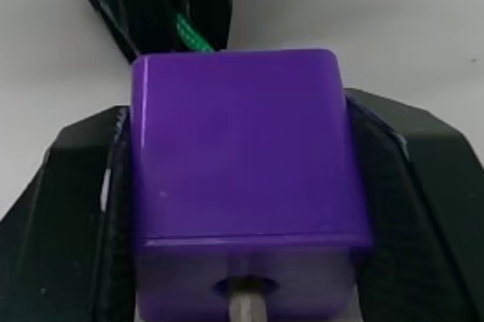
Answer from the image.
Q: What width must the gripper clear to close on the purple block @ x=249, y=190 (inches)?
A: ~1.1 inches
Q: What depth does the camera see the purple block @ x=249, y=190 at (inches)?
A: ~3.2 inches
